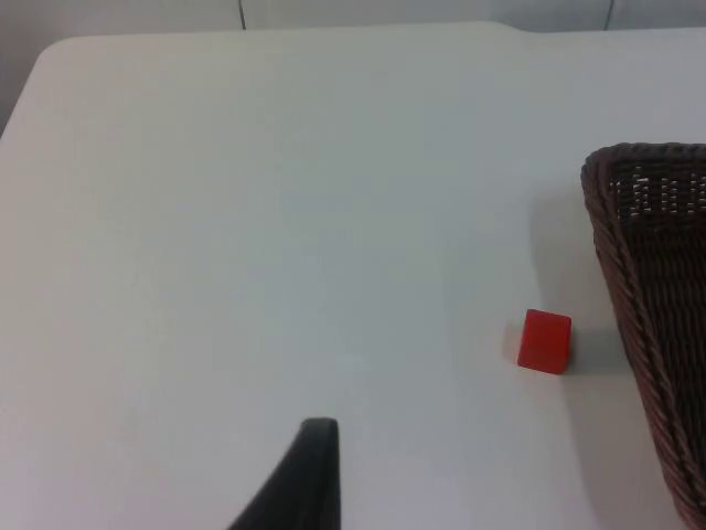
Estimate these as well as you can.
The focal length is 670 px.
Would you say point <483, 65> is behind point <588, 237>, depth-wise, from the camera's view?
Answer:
yes
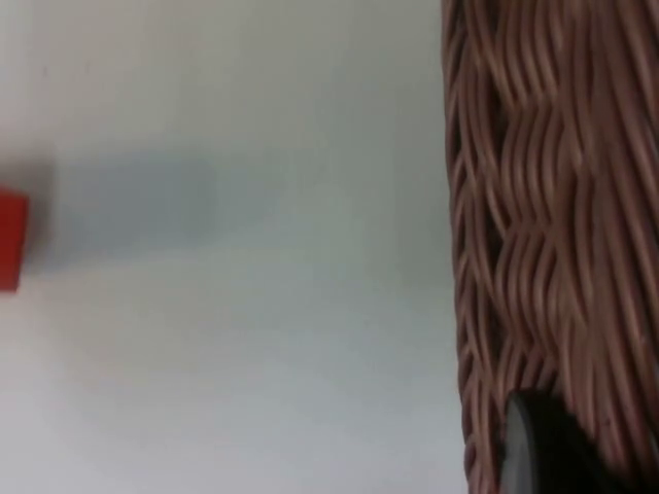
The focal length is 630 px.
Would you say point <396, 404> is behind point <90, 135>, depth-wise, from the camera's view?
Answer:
yes
